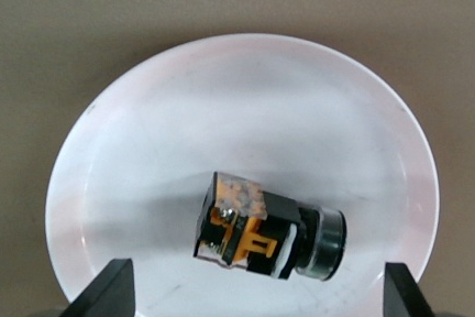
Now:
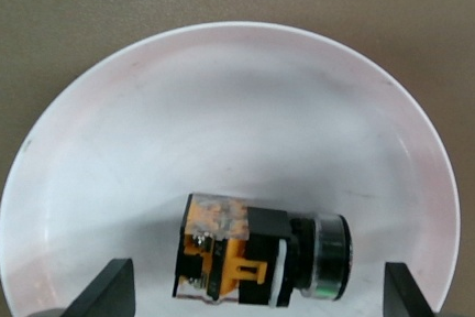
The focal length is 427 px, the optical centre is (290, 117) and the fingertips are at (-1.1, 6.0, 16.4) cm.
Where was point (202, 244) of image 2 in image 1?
[226, 217]
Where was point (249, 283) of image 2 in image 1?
[258, 255]
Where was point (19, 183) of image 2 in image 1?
[75, 140]
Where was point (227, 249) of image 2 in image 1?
[246, 224]
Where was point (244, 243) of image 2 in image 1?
[260, 222]
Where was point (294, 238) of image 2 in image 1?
[302, 224]
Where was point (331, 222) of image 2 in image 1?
[332, 216]
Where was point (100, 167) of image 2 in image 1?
[142, 136]
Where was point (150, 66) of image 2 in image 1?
[203, 58]
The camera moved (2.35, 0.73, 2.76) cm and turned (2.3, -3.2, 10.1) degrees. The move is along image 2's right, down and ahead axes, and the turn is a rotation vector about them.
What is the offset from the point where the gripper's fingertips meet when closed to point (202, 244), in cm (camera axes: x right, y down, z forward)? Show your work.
Same point in image 1: (226, 217)
Lens distortion: small
Corrected for the turn = (226, 217) rotated by (-2.3, 3.2, -10.1) degrees = (270, 242)
Parallax in x = 270 - 202 = 68 px
Pixels from centre = 270 - 290 = -20 px
Depth = (focal length · move right - pixels from centre · move ahead) / parallax = (427 · 2.35 - (-20) · 2.76) / 68 = (1003.45 - (-55.2)) / 68 = 1058.65 / 68 = 15.6 cm
Right of the camera = (x - centre x) · depth / focal length = (202 - 290) · 15.6 / 427 = -3.2 cm
Down from the camera = (y - centre y) · depth / focal length = (244 - 117) · 15.6 / 427 = 4.6 cm
Offset = (right, down, depth) - fingertips = (-3.2, 4.6, 15.6) - (-1.1, 6.0, 16.4) = (-2.1, -1.4, -0.8) cm
If I closed now, would that point be between the fingertips? maybe
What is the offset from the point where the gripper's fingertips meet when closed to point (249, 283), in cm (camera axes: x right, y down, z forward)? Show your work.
Same point in image 1: (258, 255)
Lens distortion: small
Corrected for the turn = (258, 255) rotated by (-2.3, 3.2, -10.1) degrees = (308, 275)
Parallax in x = 308 - 249 = 59 px
Pixels from centre = 308 - 290 = 18 px
Depth = (focal length · move right - pixels from centre · move ahead) / parallax = (427 · 2.35 - 18 · 2.76) / 59 = (1003.45 - 49.68) / 59 = 953.77 / 59 = 16.2 cm
Right of the camera = (x - centre x) · depth / focal length = (249 - 290) · 16.2 / 427 = -1.6 cm
Down from the camera = (y - centre y) · depth / focal length = (283 - 117) · 16.2 / 427 = 6.3 cm
Offset = (right, down, depth) - fingertips = (-1.6, 6.3, 16.2) - (-1.1, 6.0, 16.4) = (-0.5, 0.3, -0.2) cm
If I closed now, would that point be between the fingertips? yes
